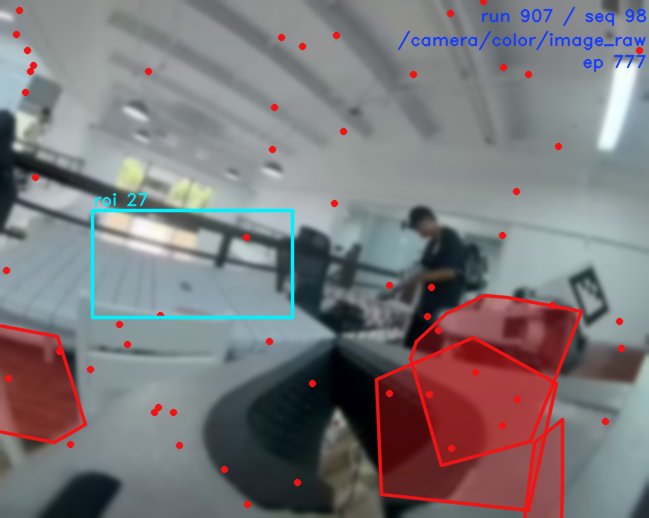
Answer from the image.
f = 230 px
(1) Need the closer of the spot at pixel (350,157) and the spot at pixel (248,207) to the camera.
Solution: the spot at pixel (350,157)
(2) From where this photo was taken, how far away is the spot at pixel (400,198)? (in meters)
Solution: 3.80 metres
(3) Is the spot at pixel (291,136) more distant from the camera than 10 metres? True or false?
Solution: false
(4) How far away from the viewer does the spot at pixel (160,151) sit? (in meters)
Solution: 5.03 metres
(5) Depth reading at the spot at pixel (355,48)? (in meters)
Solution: 2.15 metres
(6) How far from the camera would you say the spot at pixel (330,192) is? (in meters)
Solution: 4.84 metres
